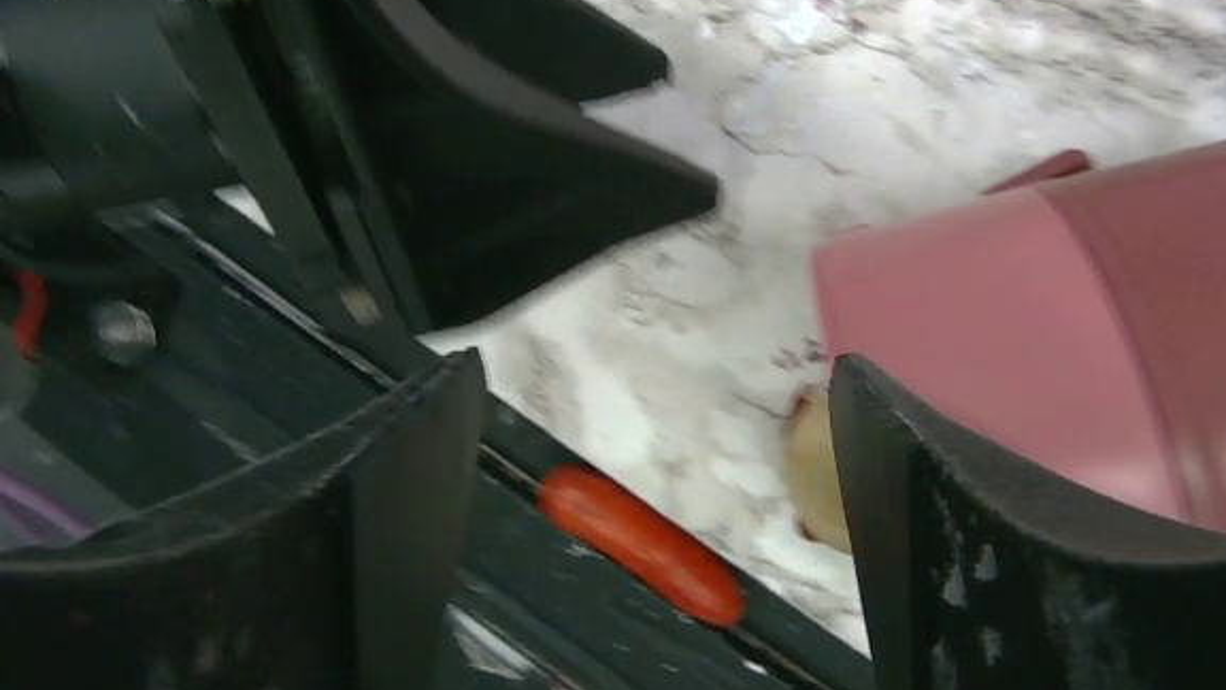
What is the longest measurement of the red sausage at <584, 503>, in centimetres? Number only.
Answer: 9.8
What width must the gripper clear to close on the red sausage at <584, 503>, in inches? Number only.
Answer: 1.0
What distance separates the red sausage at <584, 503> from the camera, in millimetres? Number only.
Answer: 346
